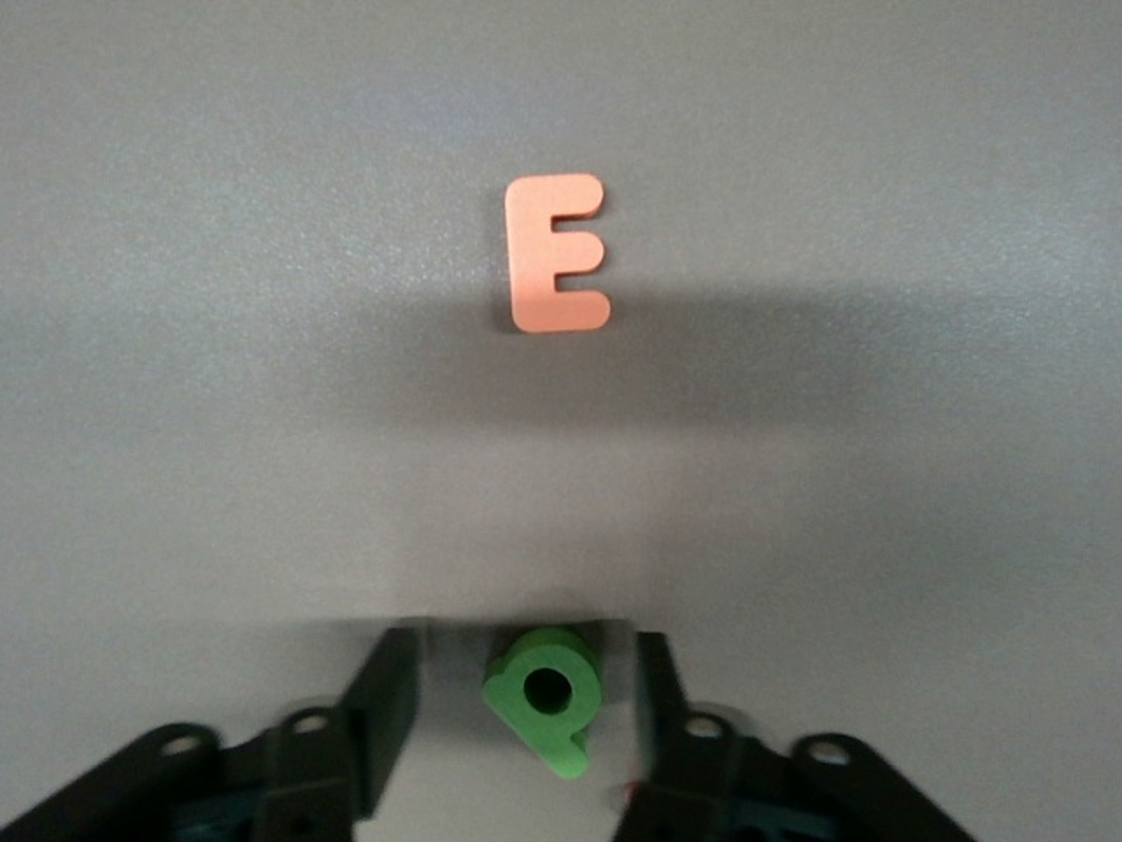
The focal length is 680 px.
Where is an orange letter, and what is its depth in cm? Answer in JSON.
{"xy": [544, 253], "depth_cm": 14.1}
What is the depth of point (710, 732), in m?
0.114
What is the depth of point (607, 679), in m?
0.163
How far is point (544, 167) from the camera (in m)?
0.143
